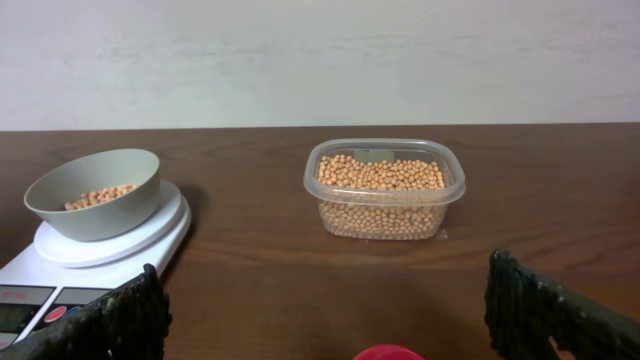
| the scale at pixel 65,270 lateral side vs the fingertips | Left |
| the bowl at pixel 121,166 L/R of the fingertips | Left |
| forward distance from the jaw tips along the tool axis to the bowl at pixel 121,166 | 27.1 cm |
